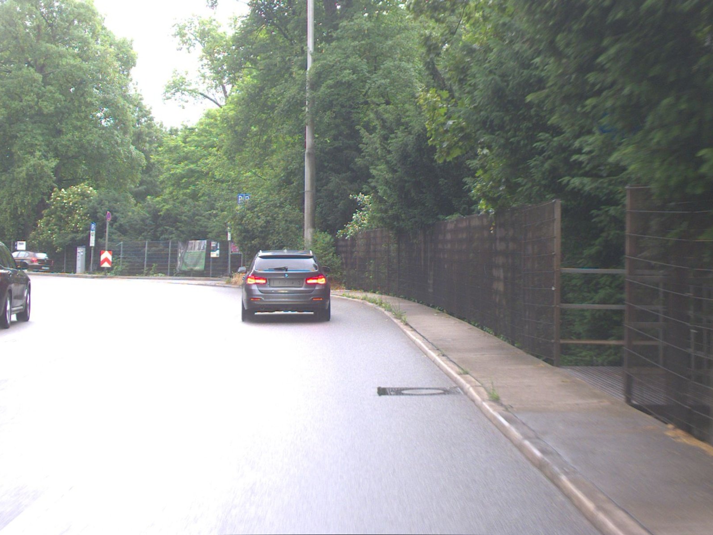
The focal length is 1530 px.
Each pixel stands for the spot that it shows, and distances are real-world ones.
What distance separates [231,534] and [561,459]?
3.03 metres

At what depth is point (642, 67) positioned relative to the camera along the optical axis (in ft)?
32.4

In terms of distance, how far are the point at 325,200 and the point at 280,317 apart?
23791 millimetres

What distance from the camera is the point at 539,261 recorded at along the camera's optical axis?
769 inches

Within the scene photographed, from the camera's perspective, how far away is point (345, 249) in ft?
173

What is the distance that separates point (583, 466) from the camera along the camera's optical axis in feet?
32.8

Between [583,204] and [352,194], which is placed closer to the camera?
[583,204]

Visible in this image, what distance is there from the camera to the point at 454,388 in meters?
16.3

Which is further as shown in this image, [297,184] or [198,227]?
[198,227]

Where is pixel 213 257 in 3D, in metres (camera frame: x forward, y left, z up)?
(78.83, 7.38, 0.52)

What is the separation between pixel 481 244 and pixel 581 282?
22.7ft

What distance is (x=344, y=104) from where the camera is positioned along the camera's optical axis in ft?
188

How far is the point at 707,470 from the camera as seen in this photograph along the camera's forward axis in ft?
31.5

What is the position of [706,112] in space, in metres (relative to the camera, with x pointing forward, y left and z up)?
(9.79, -2.24, 0.99)

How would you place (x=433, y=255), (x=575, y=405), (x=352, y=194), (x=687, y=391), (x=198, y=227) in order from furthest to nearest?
(x=198, y=227) → (x=352, y=194) → (x=433, y=255) → (x=575, y=405) → (x=687, y=391)

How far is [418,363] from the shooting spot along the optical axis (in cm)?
1965

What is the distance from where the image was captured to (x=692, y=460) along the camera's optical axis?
10085 millimetres

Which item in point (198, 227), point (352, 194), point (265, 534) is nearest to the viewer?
point (265, 534)

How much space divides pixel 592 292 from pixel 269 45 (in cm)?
4428

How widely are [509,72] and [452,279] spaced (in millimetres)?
13939

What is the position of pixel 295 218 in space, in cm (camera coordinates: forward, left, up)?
(5405, 217, 173)

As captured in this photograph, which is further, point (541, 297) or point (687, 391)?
point (541, 297)

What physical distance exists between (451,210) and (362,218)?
66.2ft
